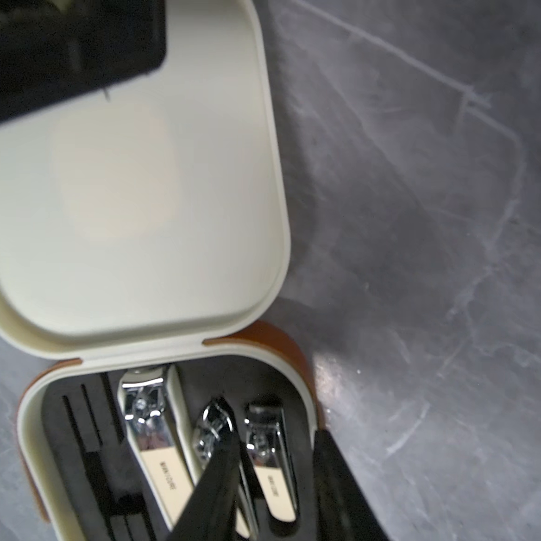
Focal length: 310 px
Lining my fingers up with the open case @ (39,414) takes a sideways move of 8.2 cm to the left.
The along-axis distance from the fingertips to the open case @ (39,414) works out to 1.8 cm.
